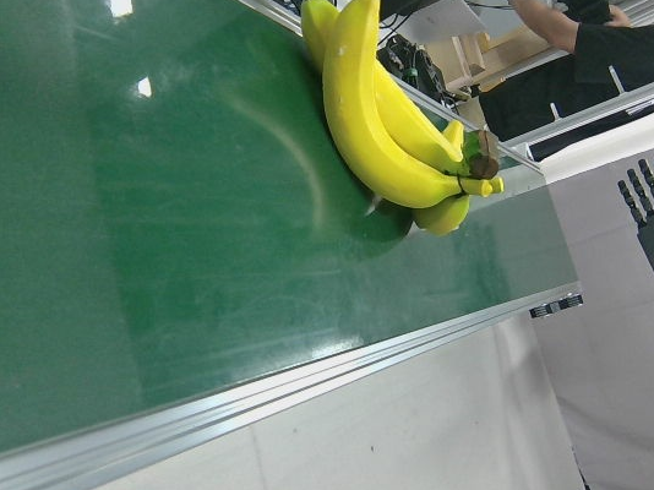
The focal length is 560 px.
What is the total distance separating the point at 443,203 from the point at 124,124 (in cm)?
30.0

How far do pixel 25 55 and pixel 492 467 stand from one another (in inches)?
40.33

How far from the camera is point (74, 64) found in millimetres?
252

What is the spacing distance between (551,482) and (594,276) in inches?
20.17

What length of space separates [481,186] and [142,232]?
31.8cm

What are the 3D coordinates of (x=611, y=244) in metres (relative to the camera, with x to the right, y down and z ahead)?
(0.724, -0.001, 1.404)

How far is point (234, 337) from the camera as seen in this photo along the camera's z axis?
0.896 ft

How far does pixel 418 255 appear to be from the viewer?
20.10 inches

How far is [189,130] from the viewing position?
300 millimetres

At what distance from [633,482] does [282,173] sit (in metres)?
1.42

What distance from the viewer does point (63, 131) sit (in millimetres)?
235

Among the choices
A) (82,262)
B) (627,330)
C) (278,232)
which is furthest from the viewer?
(627,330)

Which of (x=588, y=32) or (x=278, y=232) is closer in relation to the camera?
(x=278, y=232)

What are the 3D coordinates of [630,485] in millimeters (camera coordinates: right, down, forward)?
(747, 593, 1371)

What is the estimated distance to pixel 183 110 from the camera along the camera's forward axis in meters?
0.30

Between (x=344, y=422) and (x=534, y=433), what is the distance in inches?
30.07

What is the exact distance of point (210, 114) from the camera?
32.1cm

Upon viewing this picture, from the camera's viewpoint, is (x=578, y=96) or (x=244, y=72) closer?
(x=244, y=72)

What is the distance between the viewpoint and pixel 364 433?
731 mm

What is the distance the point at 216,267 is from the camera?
279mm

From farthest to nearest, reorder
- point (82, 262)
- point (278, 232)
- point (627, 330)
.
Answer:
point (627, 330), point (278, 232), point (82, 262)

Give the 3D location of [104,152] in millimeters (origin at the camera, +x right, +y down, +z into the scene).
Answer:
(-96, -40, 248)

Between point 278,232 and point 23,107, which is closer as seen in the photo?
point 23,107
